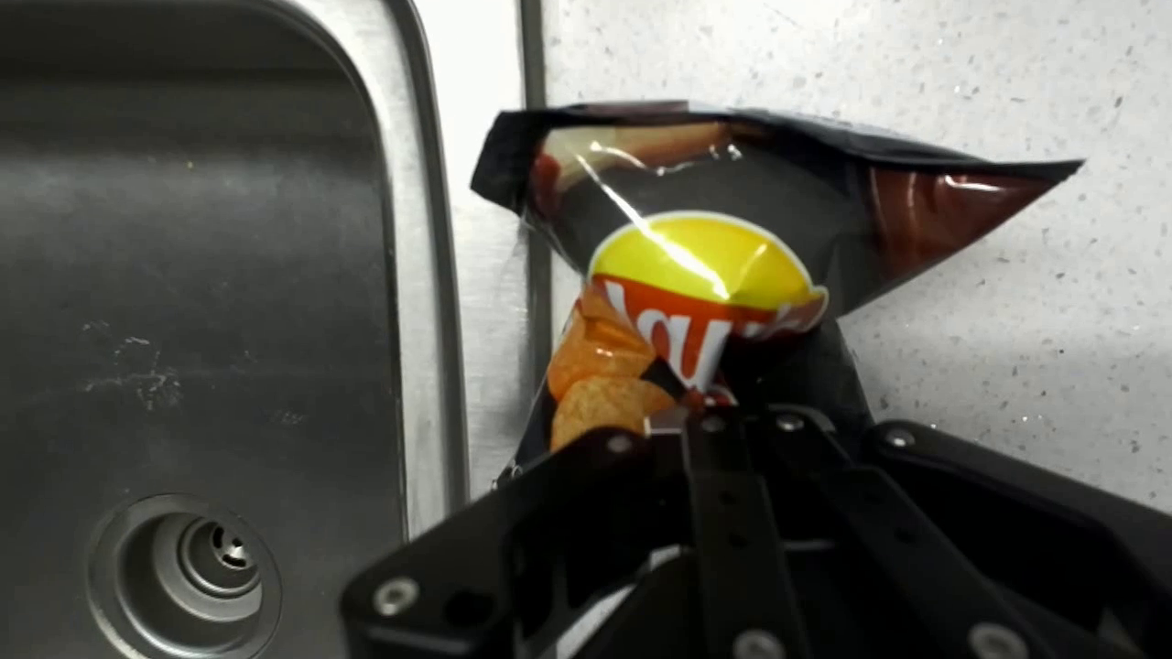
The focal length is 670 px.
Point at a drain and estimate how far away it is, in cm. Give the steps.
Pixel: (185, 584)
Endpoints: (89, 577), (276, 577)
Apparent span = 276 - 89 = 187 px
Real span: about 11.2 cm
Distance from the camera = focal length * real span / apparent span = 670 * 11.2 / 187 = 40.1 cm
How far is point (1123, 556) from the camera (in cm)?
9.2
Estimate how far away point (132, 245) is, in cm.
34.9
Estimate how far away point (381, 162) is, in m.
0.207
